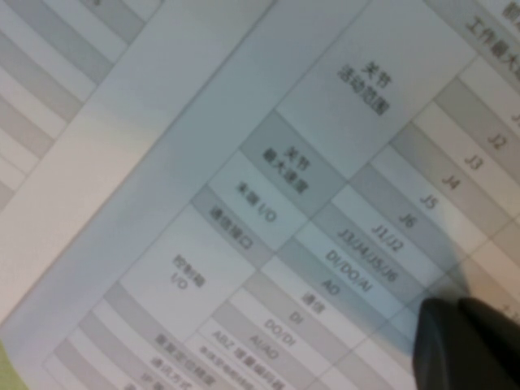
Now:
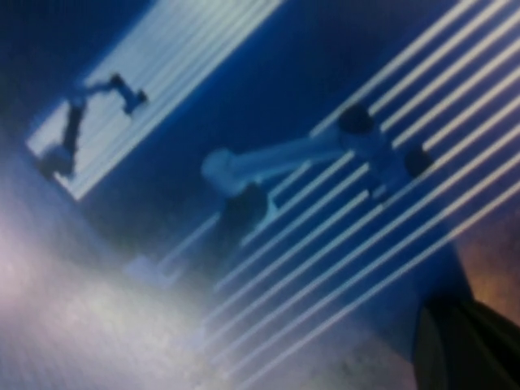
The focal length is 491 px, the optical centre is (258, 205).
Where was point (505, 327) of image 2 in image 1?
on the gripper
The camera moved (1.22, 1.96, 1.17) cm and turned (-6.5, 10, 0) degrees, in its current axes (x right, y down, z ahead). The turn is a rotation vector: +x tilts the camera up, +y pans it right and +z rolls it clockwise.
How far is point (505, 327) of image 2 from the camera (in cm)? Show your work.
In image 1: it moves with the camera, so can't triangulate
Depth by eye ~ 9.9 cm
